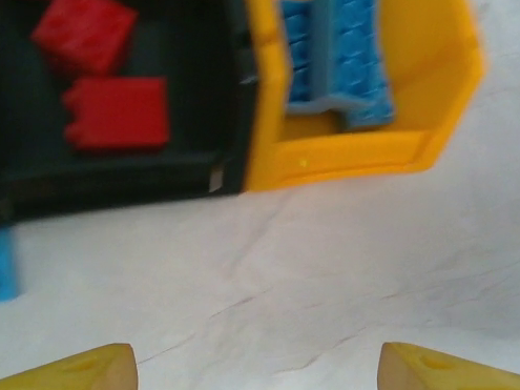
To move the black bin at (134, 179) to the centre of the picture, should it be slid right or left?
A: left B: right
B: right

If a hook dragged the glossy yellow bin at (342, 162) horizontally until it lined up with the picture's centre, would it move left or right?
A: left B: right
A: left

